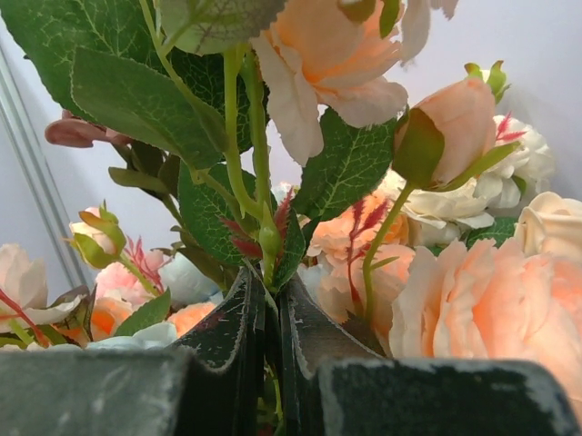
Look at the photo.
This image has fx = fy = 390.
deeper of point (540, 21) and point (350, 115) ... point (540, 21)
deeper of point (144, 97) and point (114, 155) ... point (114, 155)
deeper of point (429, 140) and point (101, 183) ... point (101, 183)
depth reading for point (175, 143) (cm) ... 9.7
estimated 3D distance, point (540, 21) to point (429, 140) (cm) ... 22.5
